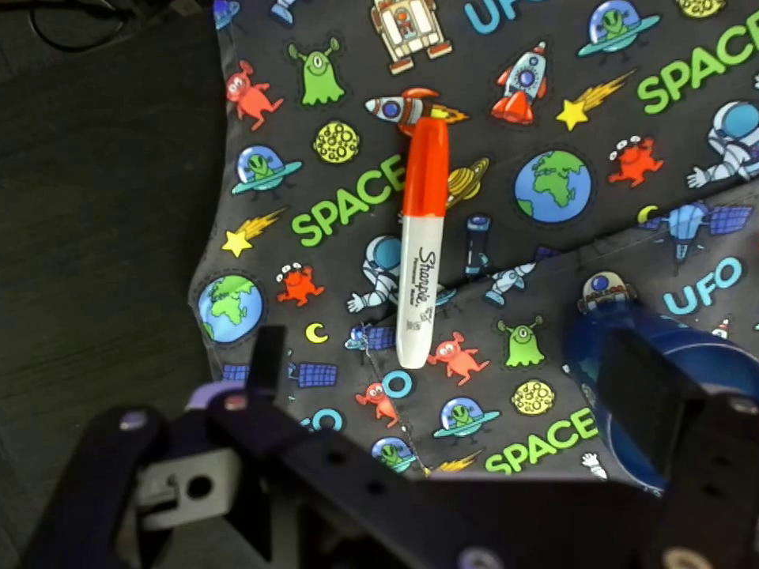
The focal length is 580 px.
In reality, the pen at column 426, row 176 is 21 millimeters wide.
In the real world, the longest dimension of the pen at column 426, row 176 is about 137 millimeters.
